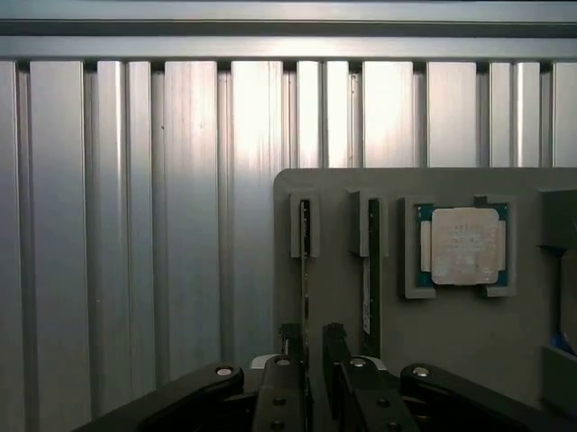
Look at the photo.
The square silver processor at column 467, row 238 less wide than 0.084 m? Answer in JSON.
Answer: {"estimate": true}
